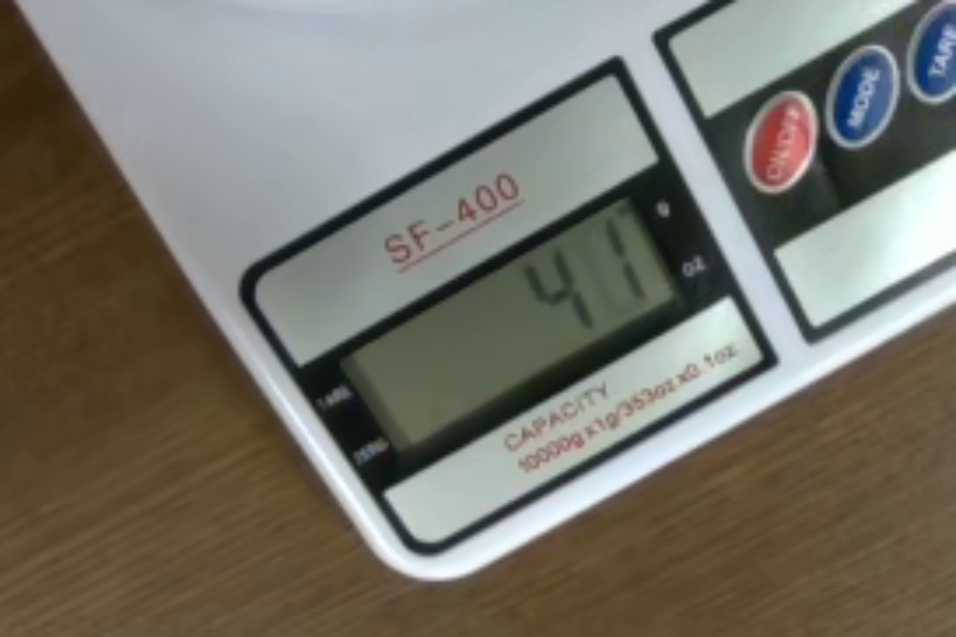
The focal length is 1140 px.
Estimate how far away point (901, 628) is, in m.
0.212
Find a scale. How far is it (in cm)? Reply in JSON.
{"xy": [611, 82], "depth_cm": 17.2}
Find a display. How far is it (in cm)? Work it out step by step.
Location: (579, 285)
Edge pixels: (373, 406), (654, 247)
Apparent size = sqrt((654 - 373)^2 + (406 - 247)^2) = 323 px
Physical size ≈ 5.1 cm
Depth = focal length * physical size / apparent size = 1140 * 5.1 / 323 = 18.0 cm
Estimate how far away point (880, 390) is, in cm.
20.5
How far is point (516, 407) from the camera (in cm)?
18.4
